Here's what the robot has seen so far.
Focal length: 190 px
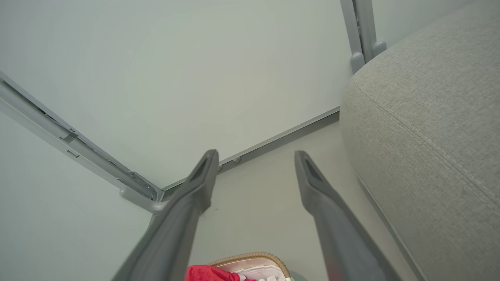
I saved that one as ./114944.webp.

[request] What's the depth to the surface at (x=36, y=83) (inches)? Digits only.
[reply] 21.6
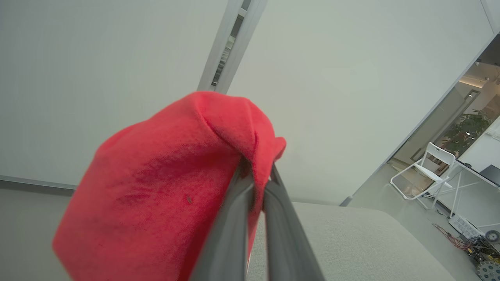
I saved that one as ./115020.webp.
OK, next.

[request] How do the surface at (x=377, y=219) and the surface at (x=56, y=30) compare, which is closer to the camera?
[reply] surface at (x=56, y=30)
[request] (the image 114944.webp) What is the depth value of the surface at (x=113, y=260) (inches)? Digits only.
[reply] 22.9
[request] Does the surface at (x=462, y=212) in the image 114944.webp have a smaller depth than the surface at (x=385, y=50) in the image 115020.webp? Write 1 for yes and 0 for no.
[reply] 1
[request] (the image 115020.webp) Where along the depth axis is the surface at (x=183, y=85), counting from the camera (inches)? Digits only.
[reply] 21.5
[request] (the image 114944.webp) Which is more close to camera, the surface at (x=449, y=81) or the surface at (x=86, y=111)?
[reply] surface at (x=449, y=81)
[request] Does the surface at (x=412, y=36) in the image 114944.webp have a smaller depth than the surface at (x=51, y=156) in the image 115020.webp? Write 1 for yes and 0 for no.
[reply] 1
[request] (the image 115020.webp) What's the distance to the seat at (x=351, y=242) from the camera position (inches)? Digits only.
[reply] 20.3
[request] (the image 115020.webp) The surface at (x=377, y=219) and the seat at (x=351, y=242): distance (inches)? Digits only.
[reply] 10.9
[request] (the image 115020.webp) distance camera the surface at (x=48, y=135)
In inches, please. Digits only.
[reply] 20.3
